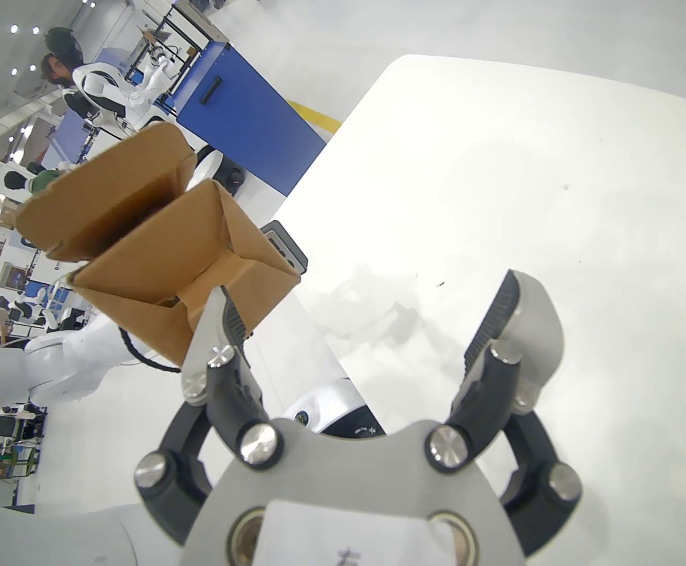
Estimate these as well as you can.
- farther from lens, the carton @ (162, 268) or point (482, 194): Point (482, 194)
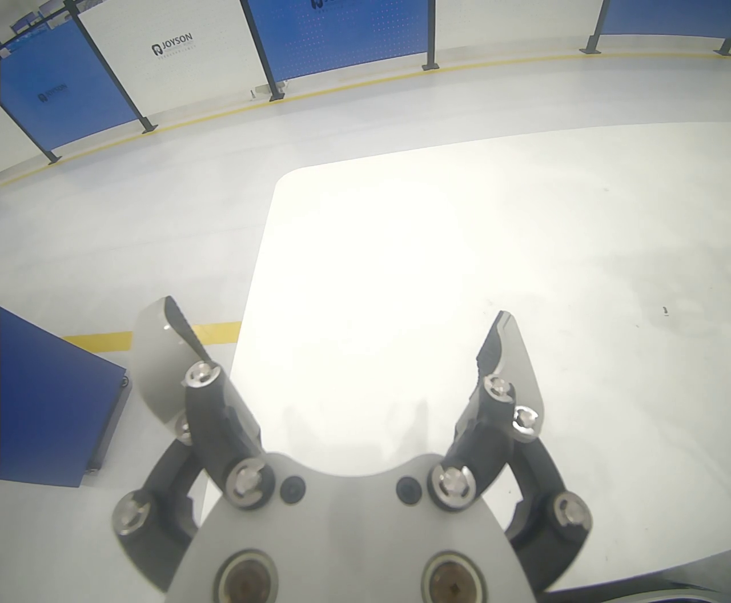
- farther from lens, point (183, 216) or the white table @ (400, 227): Point (183, 216)
